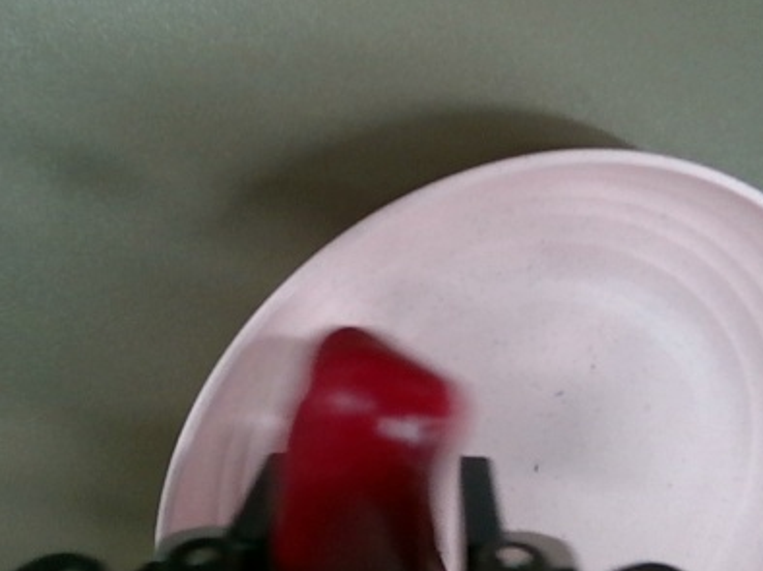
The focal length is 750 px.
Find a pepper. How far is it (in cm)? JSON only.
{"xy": [357, 517], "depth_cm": 13.2}
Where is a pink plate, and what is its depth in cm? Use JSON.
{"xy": [671, 372], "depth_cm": 20.9}
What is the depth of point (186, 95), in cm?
17.1
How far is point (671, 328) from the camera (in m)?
0.205
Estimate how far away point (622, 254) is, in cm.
19.4
